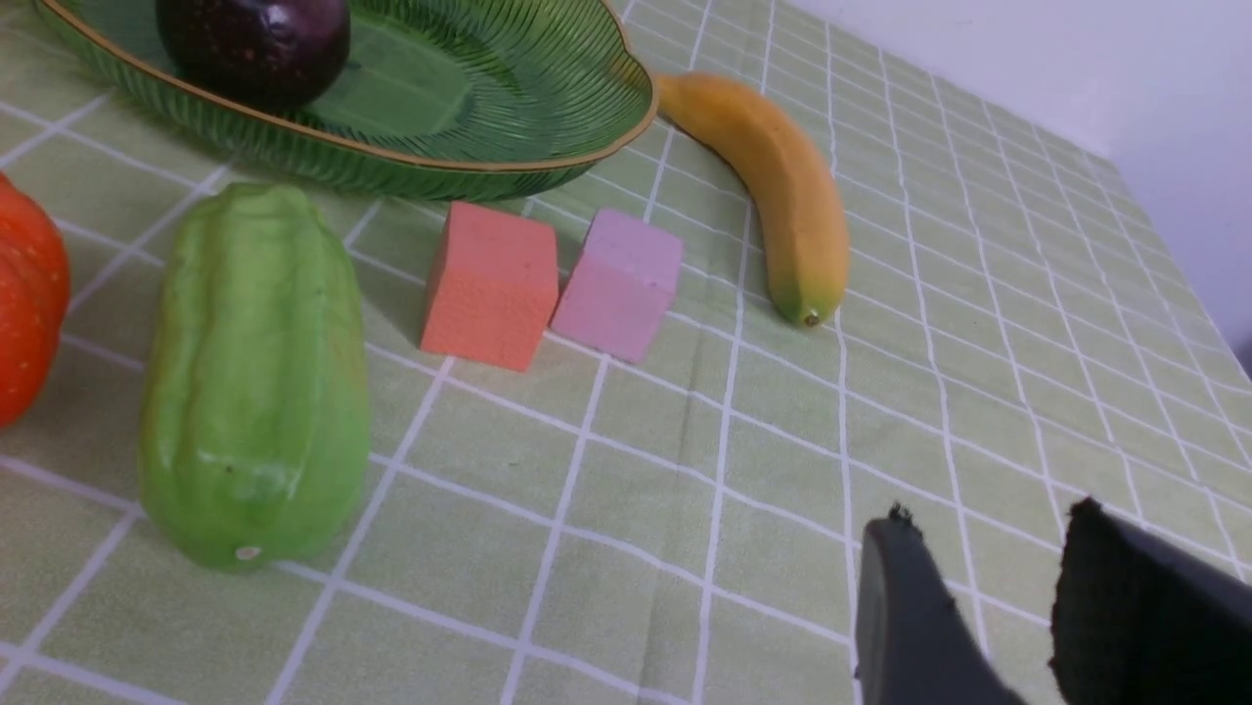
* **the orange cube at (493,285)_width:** 0.040m.
